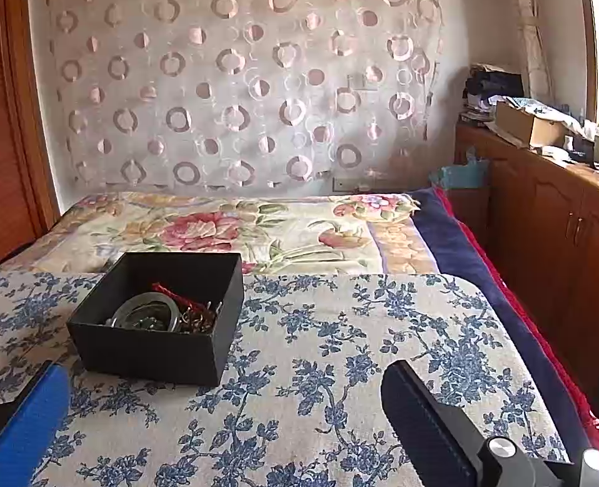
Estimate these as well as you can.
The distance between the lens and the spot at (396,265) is 41 inches.
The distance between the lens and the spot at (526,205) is 58 inches.
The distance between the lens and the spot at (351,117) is 81 inches.
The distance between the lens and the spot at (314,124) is 82 inches.
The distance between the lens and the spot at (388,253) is 44 inches.
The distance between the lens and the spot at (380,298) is 16 inches.
